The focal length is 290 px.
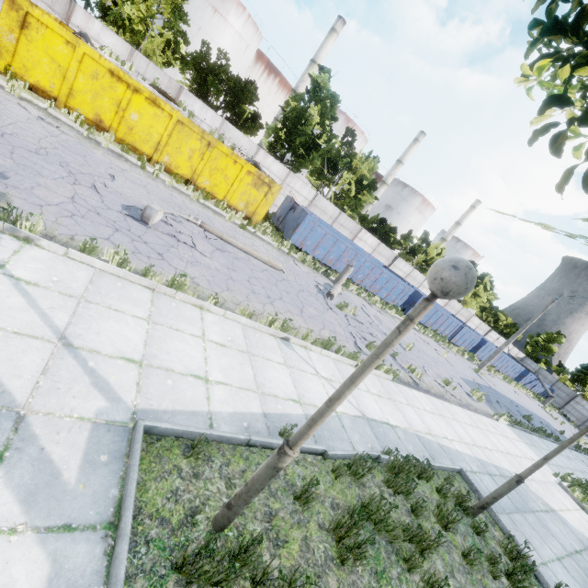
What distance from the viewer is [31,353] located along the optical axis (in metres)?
3.33

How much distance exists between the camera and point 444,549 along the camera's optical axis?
488cm

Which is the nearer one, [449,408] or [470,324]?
[449,408]

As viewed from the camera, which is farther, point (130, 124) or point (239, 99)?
point (239, 99)

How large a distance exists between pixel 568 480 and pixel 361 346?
1200 cm

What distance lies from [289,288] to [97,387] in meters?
8.31

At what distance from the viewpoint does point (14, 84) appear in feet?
34.1

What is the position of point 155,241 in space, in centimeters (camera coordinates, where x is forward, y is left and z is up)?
(753, 354, 135)

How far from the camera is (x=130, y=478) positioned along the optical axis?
9.20 ft

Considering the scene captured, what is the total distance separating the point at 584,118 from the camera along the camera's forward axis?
2043 millimetres

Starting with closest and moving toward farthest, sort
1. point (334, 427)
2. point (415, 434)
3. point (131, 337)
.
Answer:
point (131, 337), point (334, 427), point (415, 434)

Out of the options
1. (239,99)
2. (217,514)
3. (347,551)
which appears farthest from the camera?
(239,99)

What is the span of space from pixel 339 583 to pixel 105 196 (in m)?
9.21

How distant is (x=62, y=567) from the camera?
2.20 m

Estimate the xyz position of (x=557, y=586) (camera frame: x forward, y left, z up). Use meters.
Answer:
(5.64, -5.05, -5.61)

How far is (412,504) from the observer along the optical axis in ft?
17.0

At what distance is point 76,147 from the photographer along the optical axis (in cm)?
947

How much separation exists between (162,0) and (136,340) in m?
22.6

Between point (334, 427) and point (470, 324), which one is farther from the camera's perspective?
point (470, 324)

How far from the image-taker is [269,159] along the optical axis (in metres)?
21.9

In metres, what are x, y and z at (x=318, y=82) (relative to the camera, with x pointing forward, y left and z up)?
(22.83, -1.89, 16.44)

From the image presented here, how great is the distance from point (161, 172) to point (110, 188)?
18.7 feet

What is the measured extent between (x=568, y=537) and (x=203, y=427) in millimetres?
11412
